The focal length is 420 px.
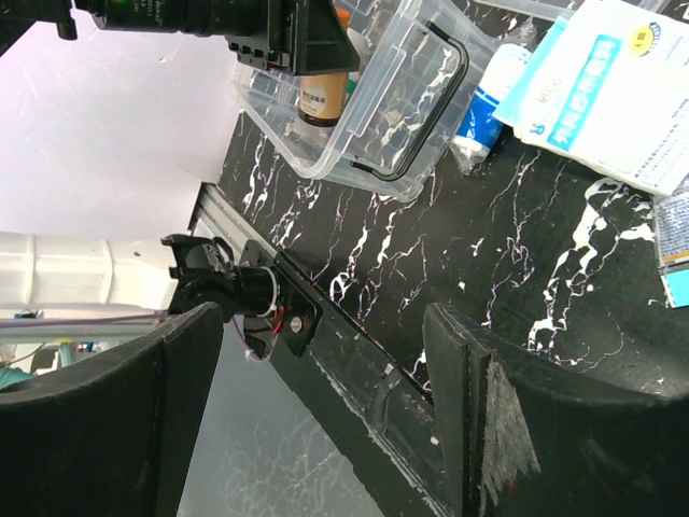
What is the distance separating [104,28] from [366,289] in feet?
0.984

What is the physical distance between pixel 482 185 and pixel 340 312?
20.5 cm

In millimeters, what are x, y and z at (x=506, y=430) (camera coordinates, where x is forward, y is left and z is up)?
(79, -30, -31)

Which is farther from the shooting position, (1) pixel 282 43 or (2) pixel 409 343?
(2) pixel 409 343

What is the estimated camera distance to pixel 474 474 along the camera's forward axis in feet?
0.317

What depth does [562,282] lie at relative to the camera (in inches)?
11.58

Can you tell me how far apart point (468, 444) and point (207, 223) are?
0.708 metres

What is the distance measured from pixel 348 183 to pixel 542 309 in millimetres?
175

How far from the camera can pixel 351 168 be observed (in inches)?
12.84

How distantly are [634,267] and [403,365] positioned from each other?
0.664ft

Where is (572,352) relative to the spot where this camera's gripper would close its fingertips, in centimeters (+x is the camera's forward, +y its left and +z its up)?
(13.6, -16.2, -4.4)

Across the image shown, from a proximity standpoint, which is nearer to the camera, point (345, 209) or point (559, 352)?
point (559, 352)

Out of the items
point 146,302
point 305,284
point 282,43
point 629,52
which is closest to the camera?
point 629,52

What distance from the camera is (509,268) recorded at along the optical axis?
1.063ft

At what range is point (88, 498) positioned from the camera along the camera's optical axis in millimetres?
70

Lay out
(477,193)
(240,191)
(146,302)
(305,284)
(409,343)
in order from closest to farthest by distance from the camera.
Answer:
(477,193) → (409,343) → (146,302) → (305,284) → (240,191)

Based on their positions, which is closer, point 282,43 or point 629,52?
point 629,52

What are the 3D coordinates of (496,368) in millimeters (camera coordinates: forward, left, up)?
(86, -31, -22)

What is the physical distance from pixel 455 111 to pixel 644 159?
0.148 meters

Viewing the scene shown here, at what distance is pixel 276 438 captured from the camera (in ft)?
1.734

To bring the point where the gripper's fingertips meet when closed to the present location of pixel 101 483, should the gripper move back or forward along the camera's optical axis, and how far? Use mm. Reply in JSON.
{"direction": "back", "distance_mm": 77}

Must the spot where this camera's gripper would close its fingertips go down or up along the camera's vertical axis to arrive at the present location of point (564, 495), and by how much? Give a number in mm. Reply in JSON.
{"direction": "down", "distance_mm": 19}

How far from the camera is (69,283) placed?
38.7cm

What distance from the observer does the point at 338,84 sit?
0.385 metres

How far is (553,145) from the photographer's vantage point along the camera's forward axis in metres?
0.268

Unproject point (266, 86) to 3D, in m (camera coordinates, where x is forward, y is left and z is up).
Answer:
(0.467, 0.087, 0.194)

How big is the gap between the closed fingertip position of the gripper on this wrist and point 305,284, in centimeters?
37.1
